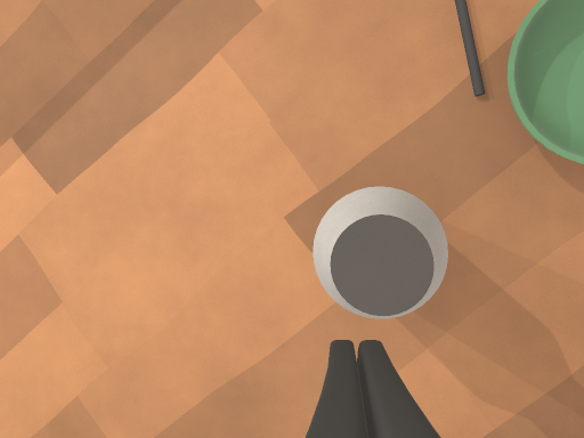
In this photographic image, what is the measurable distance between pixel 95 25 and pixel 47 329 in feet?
0.685

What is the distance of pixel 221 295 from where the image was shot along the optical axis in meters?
0.277

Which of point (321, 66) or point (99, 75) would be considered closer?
point (321, 66)

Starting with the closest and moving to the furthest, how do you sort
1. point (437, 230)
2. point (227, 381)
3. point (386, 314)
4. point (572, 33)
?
point (386, 314)
point (437, 230)
point (572, 33)
point (227, 381)

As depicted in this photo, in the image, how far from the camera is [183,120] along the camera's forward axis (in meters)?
0.280

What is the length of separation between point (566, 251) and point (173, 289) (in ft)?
0.769

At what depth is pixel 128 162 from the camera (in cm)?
28.7

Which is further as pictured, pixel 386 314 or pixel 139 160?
pixel 139 160

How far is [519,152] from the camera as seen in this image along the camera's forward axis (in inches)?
9.62

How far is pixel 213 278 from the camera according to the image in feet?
0.912

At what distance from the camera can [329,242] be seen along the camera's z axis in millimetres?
157

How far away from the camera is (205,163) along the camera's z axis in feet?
0.911

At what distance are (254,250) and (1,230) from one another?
184 mm

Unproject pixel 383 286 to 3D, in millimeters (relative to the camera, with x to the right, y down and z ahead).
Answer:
(27, 20, 128)

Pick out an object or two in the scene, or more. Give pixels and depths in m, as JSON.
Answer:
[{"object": "bottle", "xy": [380, 252], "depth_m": 0.128}]

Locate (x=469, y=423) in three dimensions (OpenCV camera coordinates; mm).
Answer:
(103, 118, 251)

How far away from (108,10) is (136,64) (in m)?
0.041

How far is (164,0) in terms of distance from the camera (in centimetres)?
28.1
